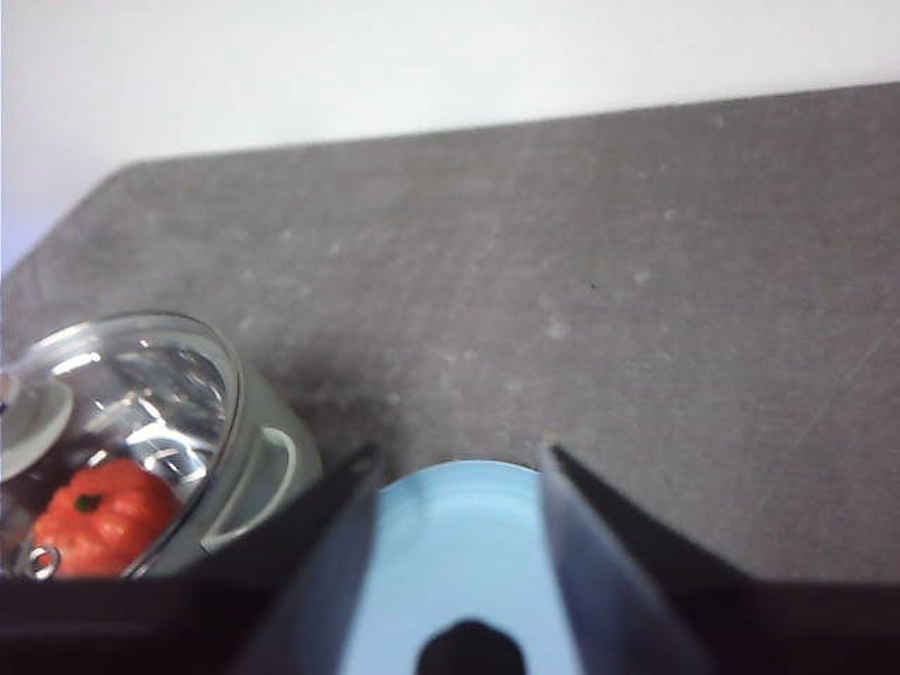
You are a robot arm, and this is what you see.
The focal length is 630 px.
lateral gap to the pumpkin seen at (x=103, y=519) (cm; count right as positive) = -20.8
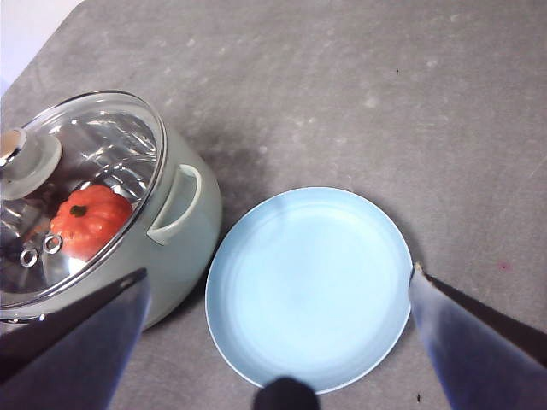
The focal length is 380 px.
lateral gap to the orange pumpkin seen at (x=91, y=219) (cm; count right as positive) = -18.2
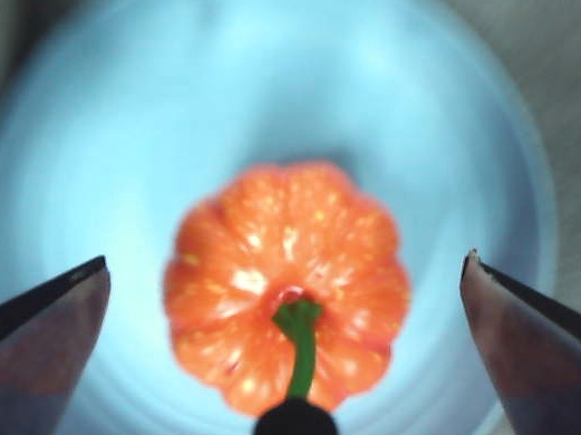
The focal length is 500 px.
lateral gap to the blue plate seen at (x=257, y=51) (cm; use signs: + is right) = -1.2
